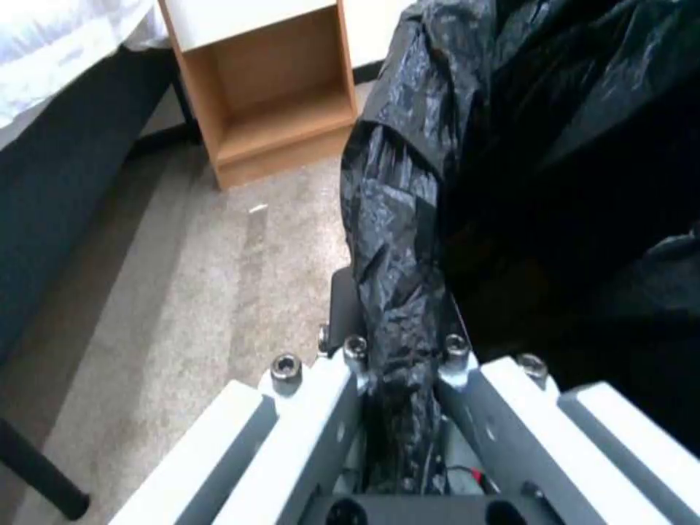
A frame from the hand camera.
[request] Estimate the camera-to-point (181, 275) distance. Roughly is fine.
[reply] Maybe 77cm.
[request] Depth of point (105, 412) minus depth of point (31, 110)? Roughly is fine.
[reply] It's 12cm farther away.
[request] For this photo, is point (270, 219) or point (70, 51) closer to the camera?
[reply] Point (70, 51) is the nearer one.
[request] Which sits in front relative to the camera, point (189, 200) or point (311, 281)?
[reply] Closer: point (311, 281)
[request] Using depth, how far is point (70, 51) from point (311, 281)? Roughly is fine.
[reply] 46cm or so.
